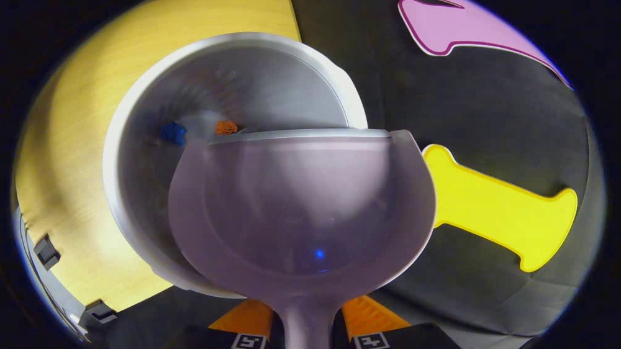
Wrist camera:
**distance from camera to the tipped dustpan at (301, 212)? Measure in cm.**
16.1

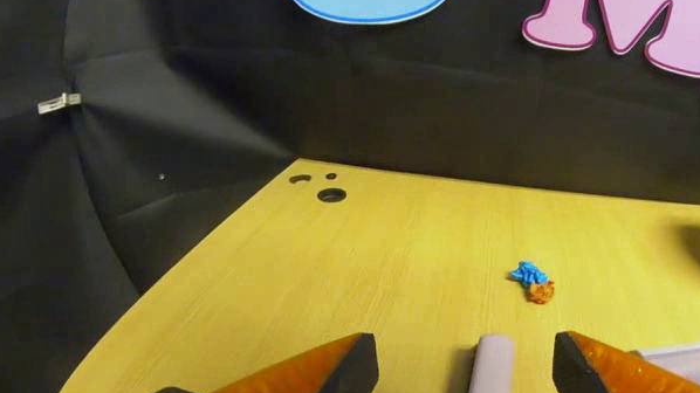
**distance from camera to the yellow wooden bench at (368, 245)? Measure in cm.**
54.3

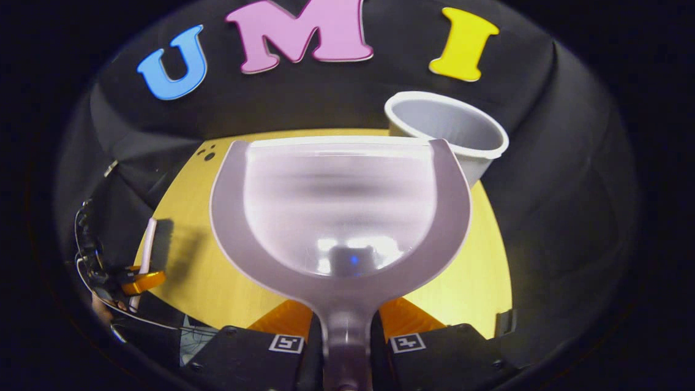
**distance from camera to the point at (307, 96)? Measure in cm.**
54.0

